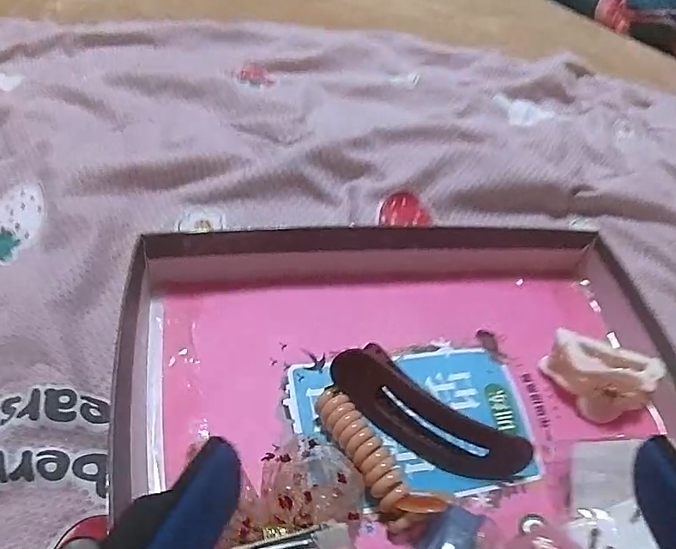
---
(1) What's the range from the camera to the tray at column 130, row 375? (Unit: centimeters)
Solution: 23.8 cm.
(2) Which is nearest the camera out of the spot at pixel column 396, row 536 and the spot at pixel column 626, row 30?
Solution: The spot at pixel column 396, row 536.
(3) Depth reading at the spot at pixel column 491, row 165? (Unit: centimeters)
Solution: 39.9 cm.
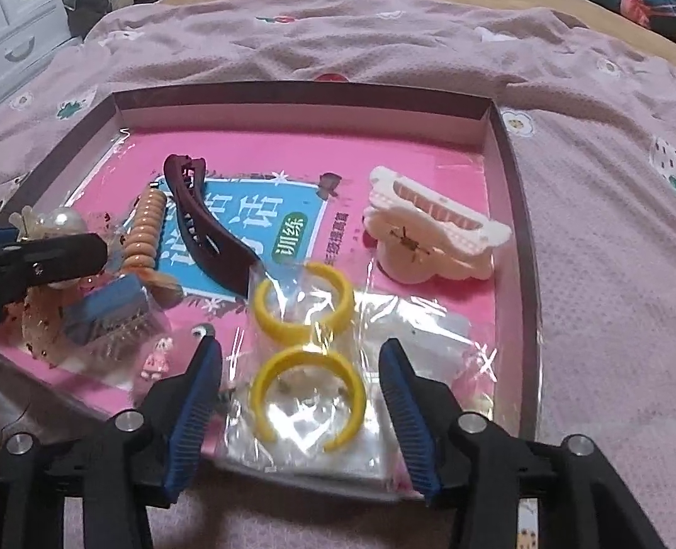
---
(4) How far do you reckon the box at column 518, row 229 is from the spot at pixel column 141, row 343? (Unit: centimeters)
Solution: 18.2 cm.
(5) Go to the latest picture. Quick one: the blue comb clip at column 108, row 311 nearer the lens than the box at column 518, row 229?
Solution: Yes.
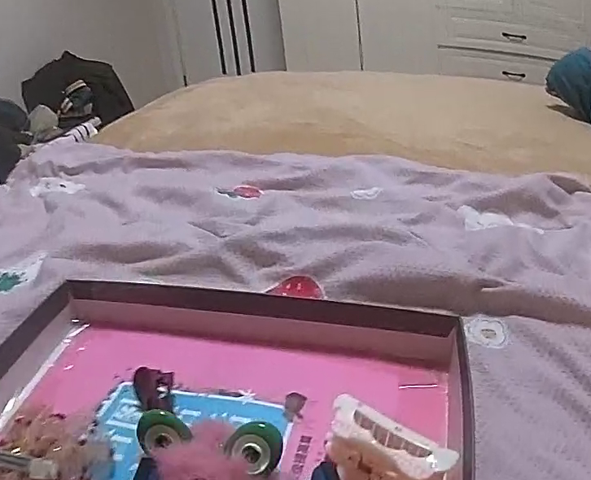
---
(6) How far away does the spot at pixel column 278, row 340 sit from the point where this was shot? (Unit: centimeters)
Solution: 35.2 cm.
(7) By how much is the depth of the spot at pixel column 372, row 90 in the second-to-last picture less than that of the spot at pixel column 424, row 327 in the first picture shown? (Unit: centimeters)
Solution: 7.4 cm.
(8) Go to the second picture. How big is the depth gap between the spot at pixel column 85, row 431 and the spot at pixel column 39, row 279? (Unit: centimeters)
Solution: 2.2 cm.
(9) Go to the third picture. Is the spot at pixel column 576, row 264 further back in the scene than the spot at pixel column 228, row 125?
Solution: No.
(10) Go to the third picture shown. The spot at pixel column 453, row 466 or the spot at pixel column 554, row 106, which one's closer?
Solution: The spot at pixel column 453, row 466.
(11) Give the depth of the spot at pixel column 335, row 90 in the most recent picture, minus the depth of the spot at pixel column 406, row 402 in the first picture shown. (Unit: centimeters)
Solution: 105.3 cm.
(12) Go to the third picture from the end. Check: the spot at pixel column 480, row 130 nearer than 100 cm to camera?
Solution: Yes.
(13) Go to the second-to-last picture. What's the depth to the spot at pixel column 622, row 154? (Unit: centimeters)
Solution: 21.7 cm.
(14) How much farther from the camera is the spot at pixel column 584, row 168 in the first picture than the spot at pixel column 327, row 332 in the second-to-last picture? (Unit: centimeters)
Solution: 30.2 cm.
